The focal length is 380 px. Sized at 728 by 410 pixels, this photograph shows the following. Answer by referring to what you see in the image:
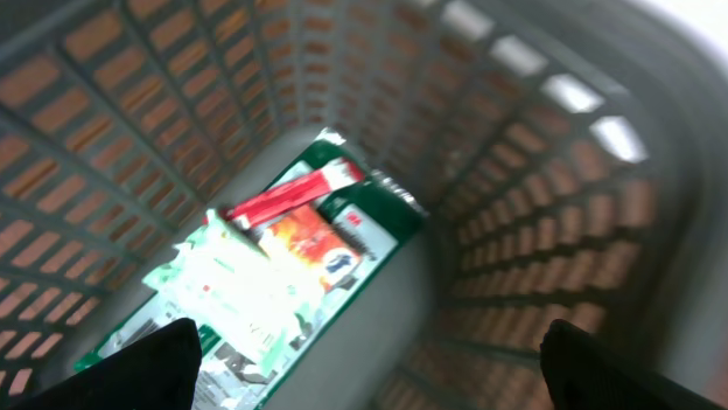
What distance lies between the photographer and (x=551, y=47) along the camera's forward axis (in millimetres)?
193

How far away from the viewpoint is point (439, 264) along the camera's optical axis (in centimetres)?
36.6

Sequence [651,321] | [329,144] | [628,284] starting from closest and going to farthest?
[651,321]
[628,284]
[329,144]

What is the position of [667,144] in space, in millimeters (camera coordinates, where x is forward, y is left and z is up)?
(173, -142, 28)

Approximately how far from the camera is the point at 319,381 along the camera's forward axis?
327 mm

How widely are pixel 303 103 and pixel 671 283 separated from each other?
1.023 ft

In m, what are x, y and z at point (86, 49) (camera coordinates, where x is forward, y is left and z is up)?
(0.189, 0.139, 0.078)

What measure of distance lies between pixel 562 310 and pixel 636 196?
0.224 ft

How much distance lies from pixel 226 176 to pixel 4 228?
16.9 centimetres

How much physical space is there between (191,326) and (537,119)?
214 millimetres

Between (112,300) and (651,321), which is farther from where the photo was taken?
(112,300)

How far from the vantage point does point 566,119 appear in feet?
0.698

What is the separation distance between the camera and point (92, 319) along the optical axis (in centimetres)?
32.7

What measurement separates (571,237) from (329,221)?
0.209m

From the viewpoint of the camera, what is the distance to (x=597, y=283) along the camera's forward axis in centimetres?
18.8

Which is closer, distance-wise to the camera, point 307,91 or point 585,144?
point 585,144

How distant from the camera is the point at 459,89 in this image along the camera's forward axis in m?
0.252

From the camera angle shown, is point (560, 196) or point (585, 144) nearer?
point (585, 144)

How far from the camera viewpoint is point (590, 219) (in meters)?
0.217

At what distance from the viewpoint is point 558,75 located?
7.87 inches

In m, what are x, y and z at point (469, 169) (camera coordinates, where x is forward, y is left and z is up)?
(0.303, -0.085, 0.028)

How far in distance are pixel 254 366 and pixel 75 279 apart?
0.503 feet

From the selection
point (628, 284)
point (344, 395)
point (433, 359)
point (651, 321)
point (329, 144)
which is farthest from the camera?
point (329, 144)
